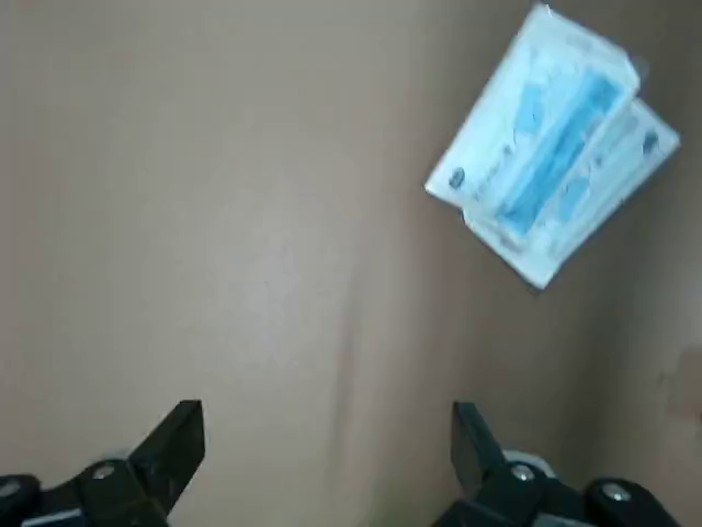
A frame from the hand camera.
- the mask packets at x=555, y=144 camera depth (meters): 0.510
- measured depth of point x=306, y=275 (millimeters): 577
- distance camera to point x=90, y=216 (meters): 0.565
